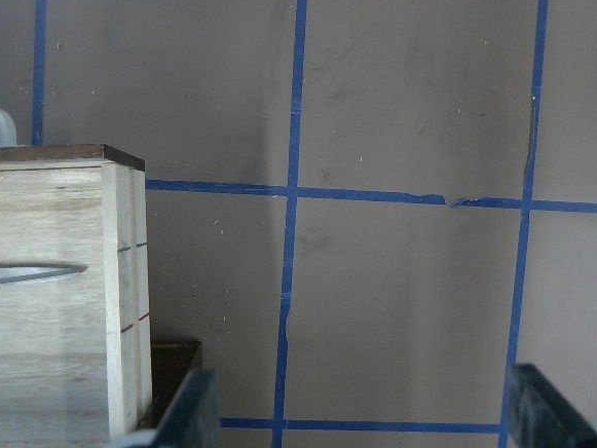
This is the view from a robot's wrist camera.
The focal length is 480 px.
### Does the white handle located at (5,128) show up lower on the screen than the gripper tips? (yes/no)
no

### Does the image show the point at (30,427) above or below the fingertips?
below

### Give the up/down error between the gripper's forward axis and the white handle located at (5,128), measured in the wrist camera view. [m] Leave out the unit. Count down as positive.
-0.090

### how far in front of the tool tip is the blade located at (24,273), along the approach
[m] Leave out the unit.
0.180

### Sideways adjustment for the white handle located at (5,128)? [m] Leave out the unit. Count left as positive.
0.224

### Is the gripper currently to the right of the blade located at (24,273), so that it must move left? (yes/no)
yes

